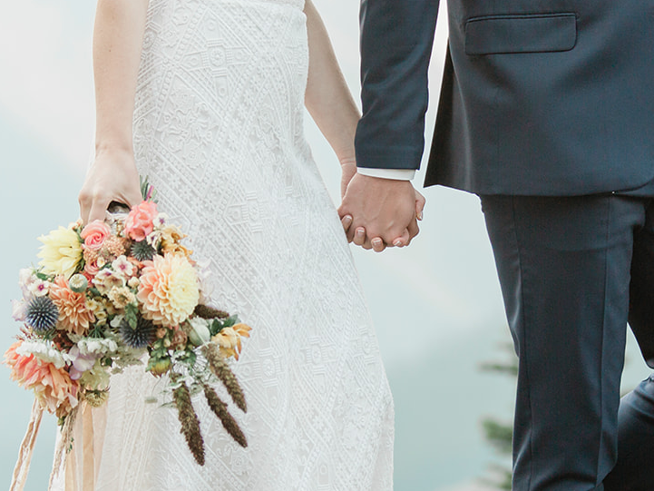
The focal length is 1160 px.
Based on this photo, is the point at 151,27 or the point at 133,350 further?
the point at 151,27

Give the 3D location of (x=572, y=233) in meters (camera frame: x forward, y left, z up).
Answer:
(2.41, -0.51, 0.02)

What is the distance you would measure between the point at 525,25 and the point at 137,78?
81cm

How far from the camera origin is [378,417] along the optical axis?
8.47 feet

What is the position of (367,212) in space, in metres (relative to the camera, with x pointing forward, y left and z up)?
(2.57, -0.09, 0.07)

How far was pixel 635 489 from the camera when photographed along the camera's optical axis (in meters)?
2.67

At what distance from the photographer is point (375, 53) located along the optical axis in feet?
8.23

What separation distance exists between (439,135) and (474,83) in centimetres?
24

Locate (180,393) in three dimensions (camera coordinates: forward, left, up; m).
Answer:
(2.07, 0.26, -0.26)

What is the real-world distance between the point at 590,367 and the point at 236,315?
76 centimetres

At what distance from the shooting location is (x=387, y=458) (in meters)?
2.61

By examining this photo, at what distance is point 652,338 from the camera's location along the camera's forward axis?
2.59 m

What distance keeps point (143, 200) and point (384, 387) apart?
2.29ft

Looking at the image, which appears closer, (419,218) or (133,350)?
(133,350)

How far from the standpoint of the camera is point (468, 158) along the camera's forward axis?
2.53 metres

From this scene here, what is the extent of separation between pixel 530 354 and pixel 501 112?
0.51 m

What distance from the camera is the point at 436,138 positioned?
108 inches

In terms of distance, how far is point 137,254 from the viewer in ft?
7.08

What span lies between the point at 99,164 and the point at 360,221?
23.1 inches

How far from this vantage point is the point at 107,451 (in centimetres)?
244
